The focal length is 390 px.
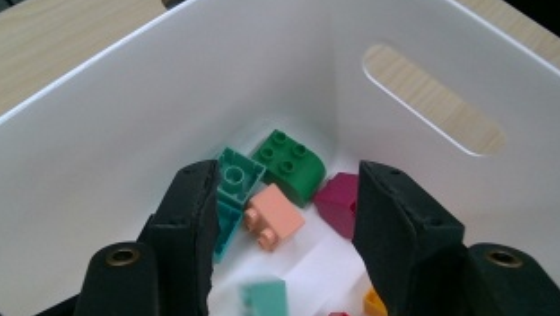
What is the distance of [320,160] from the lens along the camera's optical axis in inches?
10.71

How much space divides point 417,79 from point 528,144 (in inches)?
6.99

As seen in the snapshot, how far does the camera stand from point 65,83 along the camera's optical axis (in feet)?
0.414

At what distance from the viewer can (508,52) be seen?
168 mm

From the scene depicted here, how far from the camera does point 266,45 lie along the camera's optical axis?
0.214m

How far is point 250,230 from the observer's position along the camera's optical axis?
0.795 feet

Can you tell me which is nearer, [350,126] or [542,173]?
[542,173]

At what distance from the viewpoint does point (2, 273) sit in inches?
6.18

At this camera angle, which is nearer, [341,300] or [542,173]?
[542,173]

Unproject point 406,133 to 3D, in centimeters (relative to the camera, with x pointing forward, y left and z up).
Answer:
(23.2, -7.3, 1.4)

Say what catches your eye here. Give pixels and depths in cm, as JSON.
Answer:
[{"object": "mint brick", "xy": [266, 311], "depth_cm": 22.6}, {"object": "teal brick", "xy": [234, 182], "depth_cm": 25.8}, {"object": "green brick", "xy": [288, 164], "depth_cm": 26.4}, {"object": "magenta brick", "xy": [340, 203], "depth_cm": 24.8}, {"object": "salmon brick", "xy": [275, 218], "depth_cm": 23.2}]

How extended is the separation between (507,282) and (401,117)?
17.3cm

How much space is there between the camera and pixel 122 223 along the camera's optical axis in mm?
224

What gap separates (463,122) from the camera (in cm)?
33.6

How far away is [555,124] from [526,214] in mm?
51

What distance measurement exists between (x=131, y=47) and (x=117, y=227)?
12.1 cm

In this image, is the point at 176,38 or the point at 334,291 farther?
the point at 334,291

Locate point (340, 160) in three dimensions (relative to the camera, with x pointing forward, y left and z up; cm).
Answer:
(28.6, -4.3, -0.2)
